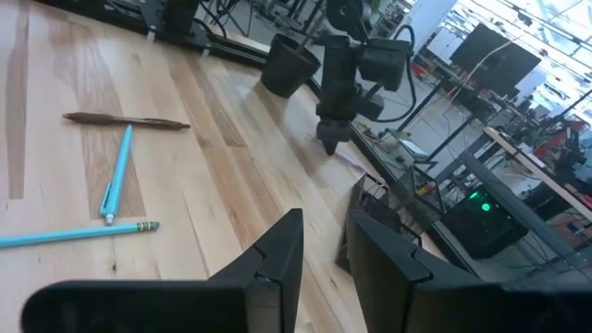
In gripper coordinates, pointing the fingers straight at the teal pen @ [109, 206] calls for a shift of 0.18m to the left and 0.07m down.
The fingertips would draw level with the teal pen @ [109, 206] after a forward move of 0.15m.
